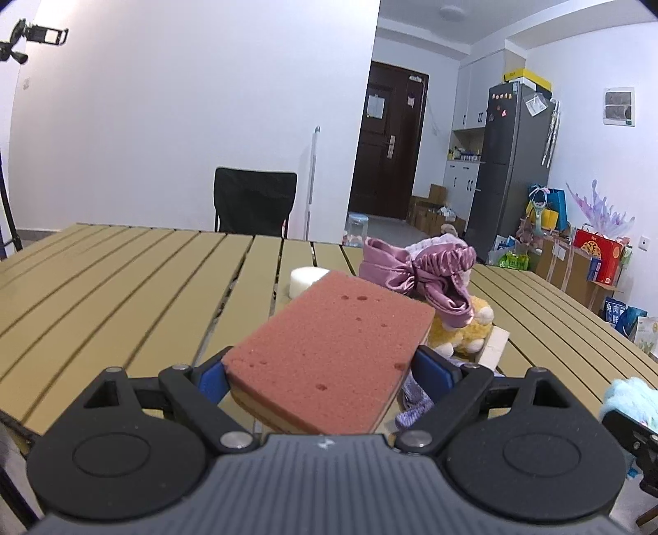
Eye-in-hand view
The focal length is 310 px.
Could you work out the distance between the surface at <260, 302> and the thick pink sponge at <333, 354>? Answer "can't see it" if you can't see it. 24.4 cm
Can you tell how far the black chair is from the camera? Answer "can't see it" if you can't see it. 125.3 cm
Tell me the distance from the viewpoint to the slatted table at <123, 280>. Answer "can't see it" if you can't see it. 34.5 cm
